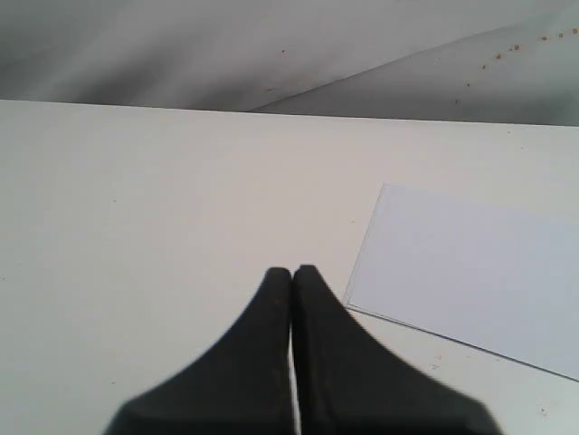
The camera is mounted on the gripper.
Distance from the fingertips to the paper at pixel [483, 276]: 35.2 centimeters.
